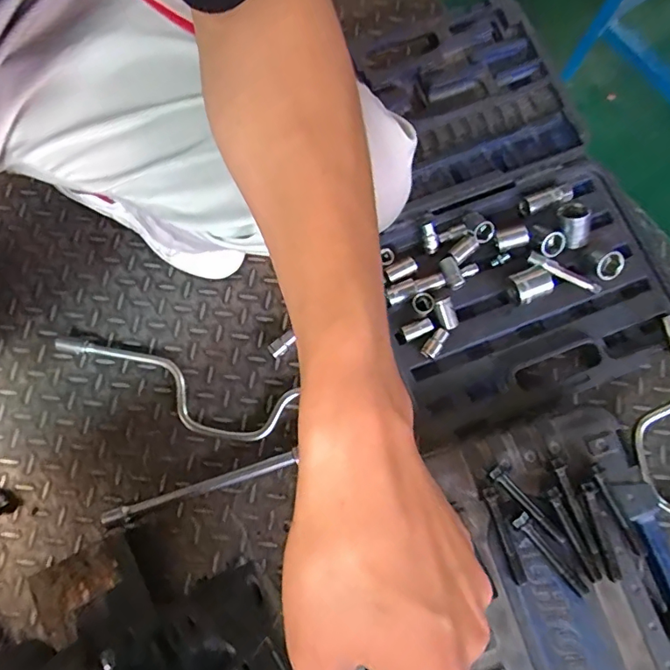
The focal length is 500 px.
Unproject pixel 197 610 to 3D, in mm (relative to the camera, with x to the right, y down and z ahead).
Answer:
(-100, 200, 364)

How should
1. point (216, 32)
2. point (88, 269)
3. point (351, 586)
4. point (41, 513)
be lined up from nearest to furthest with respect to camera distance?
1. point (351, 586)
2. point (216, 32)
3. point (41, 513)
4. point (88, 269)

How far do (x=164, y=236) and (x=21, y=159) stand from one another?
0.572 ft

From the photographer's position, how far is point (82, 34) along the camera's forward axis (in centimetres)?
35.0

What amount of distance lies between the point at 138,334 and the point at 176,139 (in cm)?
37.7

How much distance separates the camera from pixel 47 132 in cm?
39.7

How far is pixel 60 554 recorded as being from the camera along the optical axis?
0.592 metres

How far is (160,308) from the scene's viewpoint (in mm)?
669

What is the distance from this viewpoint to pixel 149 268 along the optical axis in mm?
681

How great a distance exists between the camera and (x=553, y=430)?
56.1 cm

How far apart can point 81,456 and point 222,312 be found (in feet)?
0.820

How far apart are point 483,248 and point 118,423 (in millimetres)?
516

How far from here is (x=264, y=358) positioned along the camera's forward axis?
65.5 cm

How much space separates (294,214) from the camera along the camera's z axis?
8.67 inches

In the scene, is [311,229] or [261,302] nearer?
[311,229]

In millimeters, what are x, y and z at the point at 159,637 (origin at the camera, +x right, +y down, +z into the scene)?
(-111, 192, 317)

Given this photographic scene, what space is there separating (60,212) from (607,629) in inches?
32.59

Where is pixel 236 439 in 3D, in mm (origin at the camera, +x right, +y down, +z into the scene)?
(-123, 130, 623)

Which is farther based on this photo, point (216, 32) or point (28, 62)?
point (28, 62)

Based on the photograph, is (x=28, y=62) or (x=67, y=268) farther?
(x=67, y=268)

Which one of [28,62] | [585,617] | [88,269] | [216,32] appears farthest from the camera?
[88,269]

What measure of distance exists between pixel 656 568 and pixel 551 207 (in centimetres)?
44.1

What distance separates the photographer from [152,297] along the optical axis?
0.672 meters
